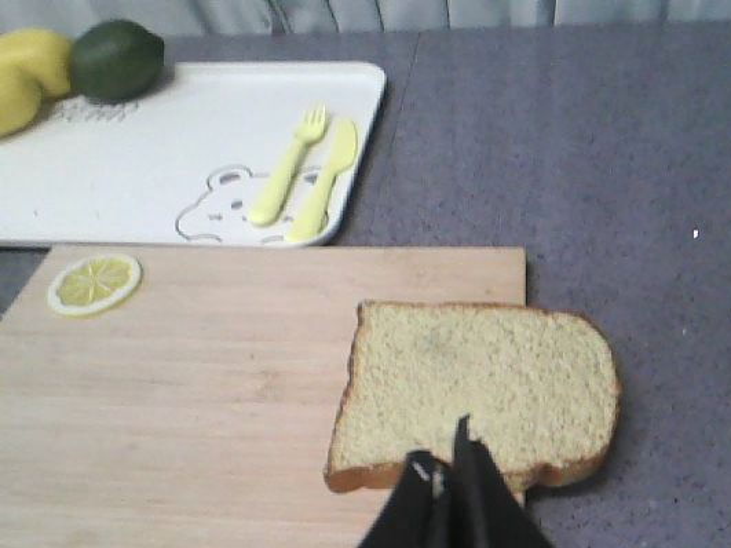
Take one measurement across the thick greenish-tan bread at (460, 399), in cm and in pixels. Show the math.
Real span ≈ 13.8 cm
Endpoints: (344, 394), (618, 408)
Apparent span = √((618 − 344)² + (408 − 394)²) = 274 px
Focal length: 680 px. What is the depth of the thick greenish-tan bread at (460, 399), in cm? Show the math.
Distance = focal length × real span / apparent span = 680 × 13.8 / 274 = 34.2 cm
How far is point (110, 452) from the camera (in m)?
0.359
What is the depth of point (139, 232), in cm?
50.4
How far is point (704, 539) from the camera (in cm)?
32.0
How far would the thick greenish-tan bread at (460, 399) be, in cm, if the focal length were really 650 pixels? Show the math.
Distance = focal length × real span / apparent span = 650 × 13.8 / 274 = 32.7 cm
